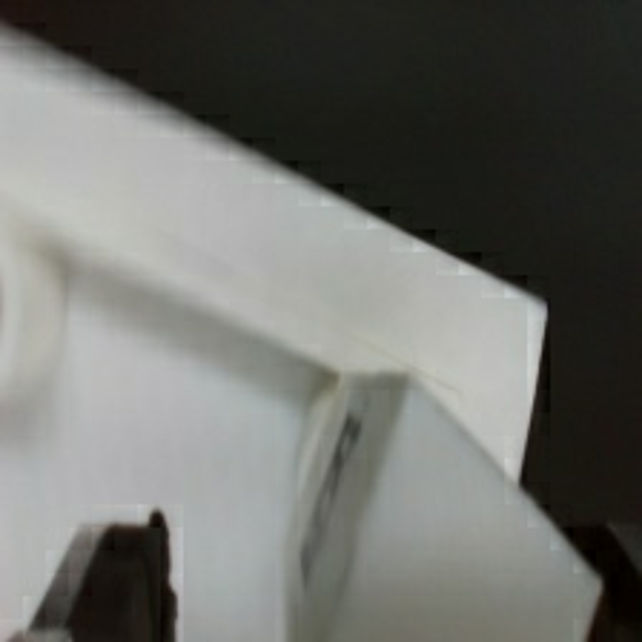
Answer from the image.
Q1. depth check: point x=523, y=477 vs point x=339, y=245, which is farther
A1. Point x=523, y=477.

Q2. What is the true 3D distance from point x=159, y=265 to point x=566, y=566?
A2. 105 mm.

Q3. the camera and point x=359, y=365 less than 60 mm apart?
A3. No.

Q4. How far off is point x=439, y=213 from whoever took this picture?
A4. 155 mm.

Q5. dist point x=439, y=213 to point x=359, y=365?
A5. 48 mm.

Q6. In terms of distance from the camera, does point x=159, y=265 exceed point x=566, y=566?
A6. Yes.

